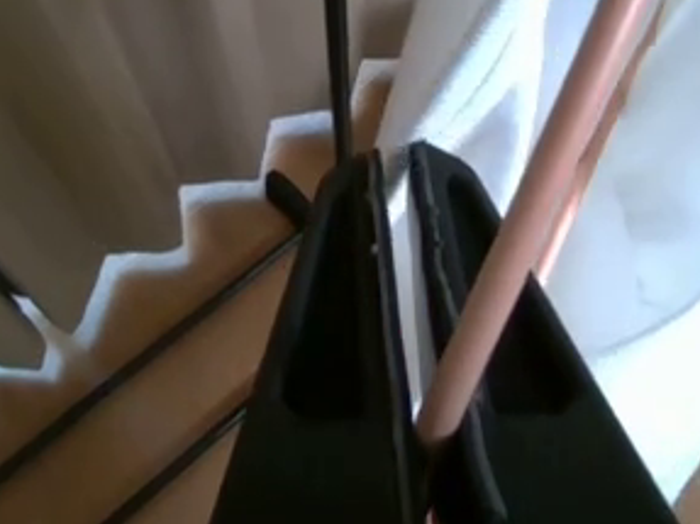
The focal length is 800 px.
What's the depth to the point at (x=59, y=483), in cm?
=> 111.3cm
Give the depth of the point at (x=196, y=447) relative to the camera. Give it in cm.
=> 112.2cm
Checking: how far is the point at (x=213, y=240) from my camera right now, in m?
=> 1.272m
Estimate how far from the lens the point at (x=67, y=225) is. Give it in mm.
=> 1073mm
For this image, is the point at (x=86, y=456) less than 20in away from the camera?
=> no
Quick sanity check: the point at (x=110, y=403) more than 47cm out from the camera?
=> yes
